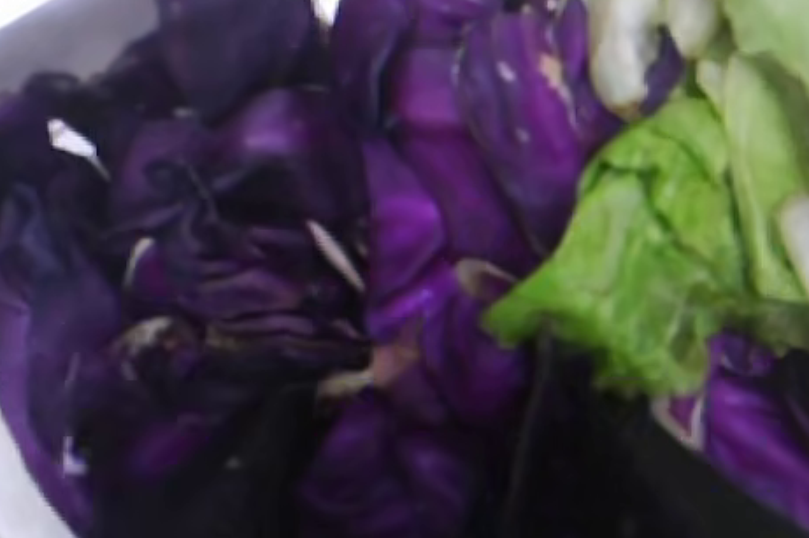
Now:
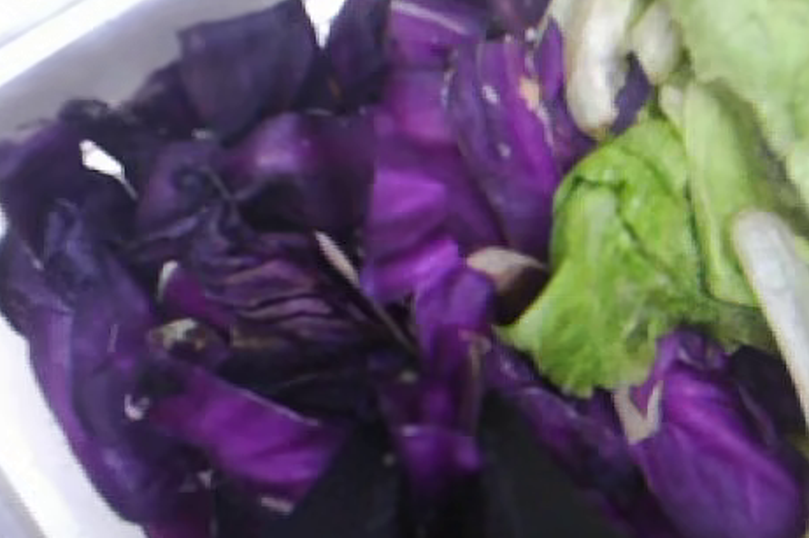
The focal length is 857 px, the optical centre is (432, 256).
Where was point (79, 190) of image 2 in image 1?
[44, 171]
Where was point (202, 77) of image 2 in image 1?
[184, 50]
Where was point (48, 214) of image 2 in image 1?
[3, 203]
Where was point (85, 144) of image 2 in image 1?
[53, 124]
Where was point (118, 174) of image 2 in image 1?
[89, 154]
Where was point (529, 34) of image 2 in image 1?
[549, 3]
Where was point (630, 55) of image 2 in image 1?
[663, 27]
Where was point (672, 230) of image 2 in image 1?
[712, 220]
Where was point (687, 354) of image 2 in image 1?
[728, 360]
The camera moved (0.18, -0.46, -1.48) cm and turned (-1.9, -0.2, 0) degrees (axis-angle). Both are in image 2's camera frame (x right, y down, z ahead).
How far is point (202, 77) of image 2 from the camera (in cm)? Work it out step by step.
In image 1: (184, 50)
Lens distortion: small
Corrected for the turn = (184, 50) rotated by (1.9, 0.2, 0) degrees = (185, 20)
Disparity in y = 20 - 77 = -57 px
Pixels from centre = 20 - 256 = -236 px
Depth = (focal length * move down - pixels from centre * move ahead) / disparity = (857 * (-0.46) - (-236) * (-1.48)) / (-57) = (-394.22 - 349.28) / (-57) = -743.5 / (-57) = 13.0 cm
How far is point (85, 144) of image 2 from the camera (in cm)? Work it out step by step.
In image 1: (53, 124)
Lens distortion: small
Corrected for the turn = (53, 124) rotated by (1.9, 0.2, 0) degrees = (54, 95)
Disparity in y = 95 - 144 = -49 px
Pixels from centre = 95 - 256 = -161 px
Depth = (focal length * move down - pixels from centre * move ahead) / disparity = (857 * (-0.46) - (-161) * (-1.48)) / (-49) = (-394.22 - 238.28) / (-49) = -632.5 / (-49) = 12.9 cm
